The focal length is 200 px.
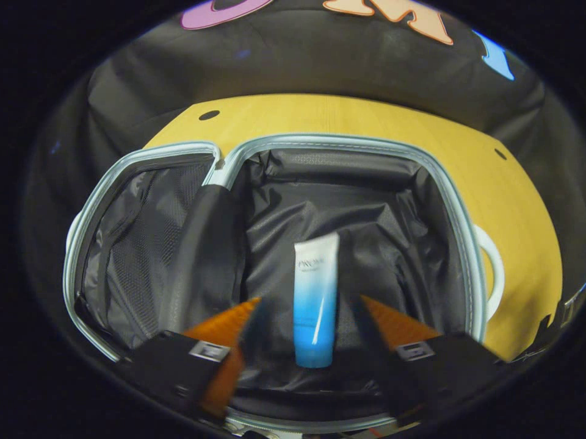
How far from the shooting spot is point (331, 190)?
0.22 metres

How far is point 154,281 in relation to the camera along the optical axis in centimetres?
16.0

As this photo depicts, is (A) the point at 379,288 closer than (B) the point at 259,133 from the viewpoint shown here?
Yes

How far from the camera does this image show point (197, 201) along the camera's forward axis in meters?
0.16

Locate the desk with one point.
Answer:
[506,201]

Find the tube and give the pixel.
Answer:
(315, 299)

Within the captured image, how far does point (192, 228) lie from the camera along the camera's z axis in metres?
0.14

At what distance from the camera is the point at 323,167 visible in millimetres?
206

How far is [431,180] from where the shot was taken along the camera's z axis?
172mm

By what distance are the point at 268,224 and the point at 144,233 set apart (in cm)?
16.0

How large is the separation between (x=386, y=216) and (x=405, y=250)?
4.8 centimetres

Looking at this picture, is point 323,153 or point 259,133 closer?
point 323,153

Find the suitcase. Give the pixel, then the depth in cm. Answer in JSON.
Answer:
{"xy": [347, 183], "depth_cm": 21.6}

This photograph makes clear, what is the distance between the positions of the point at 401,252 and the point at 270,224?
141 mm

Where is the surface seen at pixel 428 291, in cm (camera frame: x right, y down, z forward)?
(13.0, 7.9, 14.4)

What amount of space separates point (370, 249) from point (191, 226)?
16.9 centimetres

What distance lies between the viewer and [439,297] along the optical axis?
131mm

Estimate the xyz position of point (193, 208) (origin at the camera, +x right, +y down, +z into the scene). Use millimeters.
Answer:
(-87, -11, 155)

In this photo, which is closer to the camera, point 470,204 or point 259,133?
point 470,204

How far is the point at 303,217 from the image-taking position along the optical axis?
20.3 centimetres
